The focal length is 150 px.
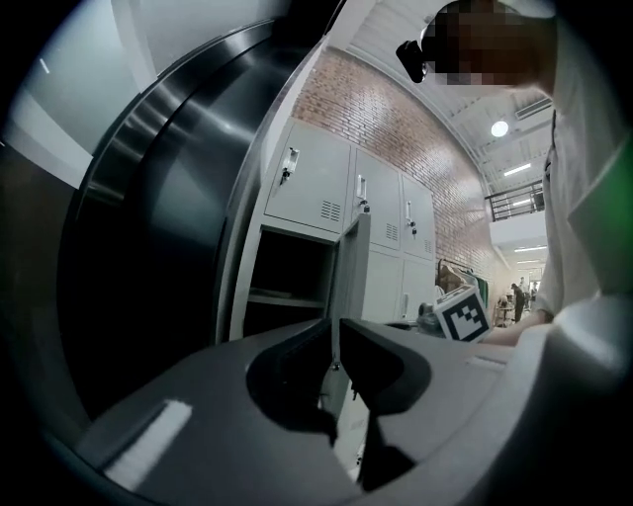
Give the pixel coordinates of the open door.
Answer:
(351, 266)

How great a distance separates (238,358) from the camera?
5.4 cm

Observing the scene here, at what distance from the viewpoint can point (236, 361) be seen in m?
0.051
